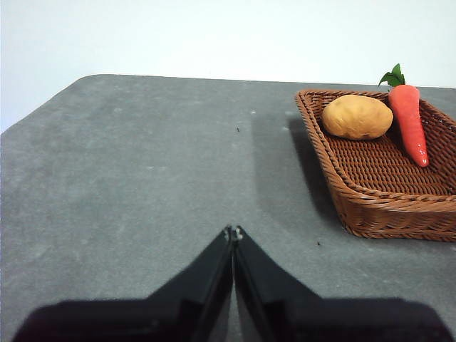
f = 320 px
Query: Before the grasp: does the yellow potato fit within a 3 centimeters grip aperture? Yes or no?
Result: No.
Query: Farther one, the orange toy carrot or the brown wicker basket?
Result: The orange toy carrot.
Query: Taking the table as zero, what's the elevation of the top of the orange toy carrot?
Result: About 8.3 centimeters.
